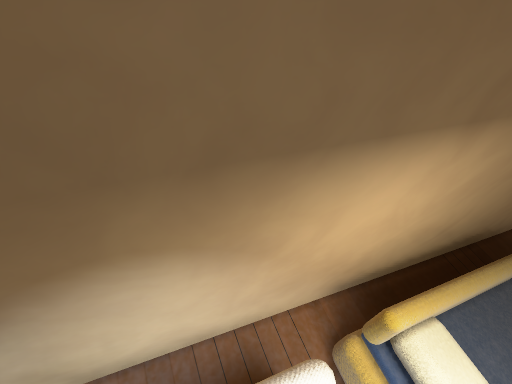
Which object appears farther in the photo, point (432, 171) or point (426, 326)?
point (426, 326)

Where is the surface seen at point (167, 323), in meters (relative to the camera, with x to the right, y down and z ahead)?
(-0.424, 0.630, 1.377)

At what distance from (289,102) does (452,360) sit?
5.465ft

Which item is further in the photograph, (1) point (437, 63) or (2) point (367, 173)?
(2) point (367, 173)

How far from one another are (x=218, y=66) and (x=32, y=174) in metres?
0.418

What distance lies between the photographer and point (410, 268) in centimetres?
263.1

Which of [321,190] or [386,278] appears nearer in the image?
[321,190]

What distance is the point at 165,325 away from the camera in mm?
1386

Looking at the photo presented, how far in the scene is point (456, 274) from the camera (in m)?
2.713

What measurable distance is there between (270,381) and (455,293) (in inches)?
50.19

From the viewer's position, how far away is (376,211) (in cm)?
138.2

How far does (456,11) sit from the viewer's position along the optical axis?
0.679 metres

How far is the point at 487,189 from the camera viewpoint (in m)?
1.842

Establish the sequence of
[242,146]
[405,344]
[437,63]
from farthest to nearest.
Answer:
1. [405,344]
2. [437,63]
3. [242,146]

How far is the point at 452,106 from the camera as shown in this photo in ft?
3.186

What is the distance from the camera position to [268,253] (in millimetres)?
1249

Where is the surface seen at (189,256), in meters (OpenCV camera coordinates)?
(-0.234, 0.227, 1.010)

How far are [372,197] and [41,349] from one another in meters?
1.439

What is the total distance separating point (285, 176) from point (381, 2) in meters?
0.483

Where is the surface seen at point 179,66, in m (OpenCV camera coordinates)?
(-0.138, -0.227, 0.520)

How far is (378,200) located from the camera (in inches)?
51.07

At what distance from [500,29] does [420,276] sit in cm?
232.0

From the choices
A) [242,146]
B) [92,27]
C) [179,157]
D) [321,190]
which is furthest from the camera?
[321,190]
